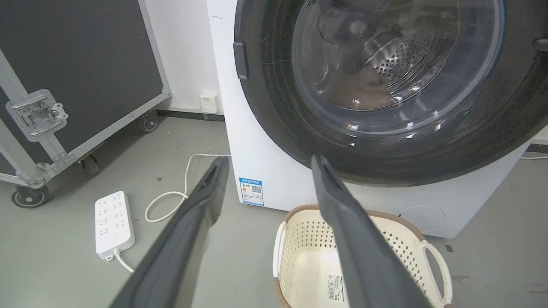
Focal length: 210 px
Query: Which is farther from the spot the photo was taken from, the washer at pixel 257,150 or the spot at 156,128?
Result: spot at 156,128
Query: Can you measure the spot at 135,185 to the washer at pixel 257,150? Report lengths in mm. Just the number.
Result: 594
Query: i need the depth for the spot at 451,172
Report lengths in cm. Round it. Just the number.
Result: 37
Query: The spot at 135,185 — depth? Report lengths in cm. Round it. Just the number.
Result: 81
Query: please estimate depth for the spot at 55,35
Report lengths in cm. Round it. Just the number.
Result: 60
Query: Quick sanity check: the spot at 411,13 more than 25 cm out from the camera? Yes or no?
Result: yes
